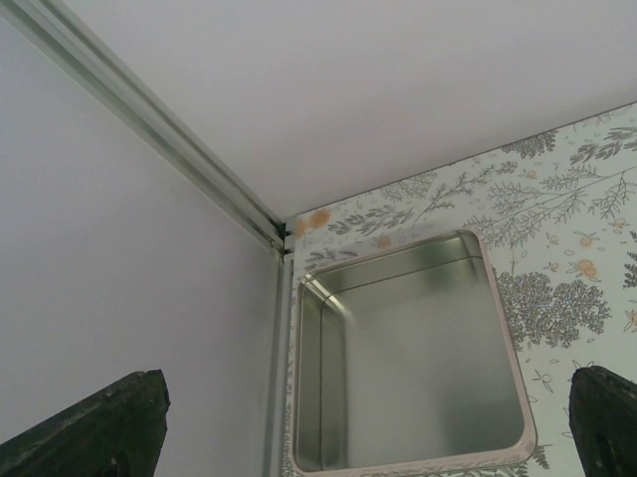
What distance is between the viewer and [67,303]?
332mm

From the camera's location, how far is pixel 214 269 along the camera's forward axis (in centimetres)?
48.3

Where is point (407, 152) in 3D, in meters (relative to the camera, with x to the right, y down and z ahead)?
(0.103, -0.099, 0.489)

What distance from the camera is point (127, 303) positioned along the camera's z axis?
0.377 meters

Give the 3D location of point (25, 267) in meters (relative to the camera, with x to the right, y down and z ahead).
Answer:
(-0.200, 0.020, 0.313)

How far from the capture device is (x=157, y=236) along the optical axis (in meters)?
0.428

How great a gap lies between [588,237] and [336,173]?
28.0 centimetres

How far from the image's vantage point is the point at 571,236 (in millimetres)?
370

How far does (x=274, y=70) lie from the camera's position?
0.413 m

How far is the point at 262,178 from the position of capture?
0.532 m

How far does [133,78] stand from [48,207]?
155mm

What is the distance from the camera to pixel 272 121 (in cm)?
46.3

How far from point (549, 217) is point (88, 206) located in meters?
0.409

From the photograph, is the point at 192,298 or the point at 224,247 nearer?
the point at 192,298

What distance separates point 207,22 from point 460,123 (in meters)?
0.267

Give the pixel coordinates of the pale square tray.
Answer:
(503,340)

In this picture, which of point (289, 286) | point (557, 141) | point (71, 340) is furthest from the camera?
point (289, 286)

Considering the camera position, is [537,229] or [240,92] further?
[240,92]
